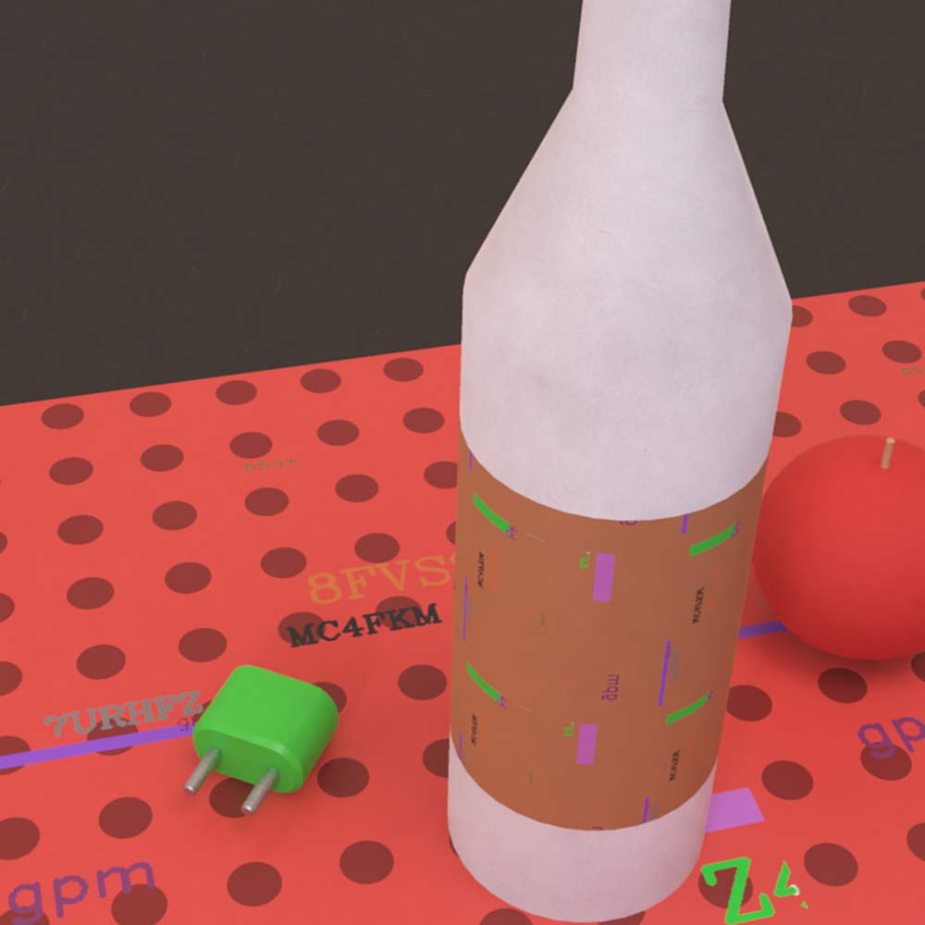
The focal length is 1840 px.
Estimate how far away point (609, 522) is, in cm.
41.9
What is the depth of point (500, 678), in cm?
46.6
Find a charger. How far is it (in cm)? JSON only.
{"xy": [263, 733], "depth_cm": 53.6}
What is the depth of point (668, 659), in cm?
45.1
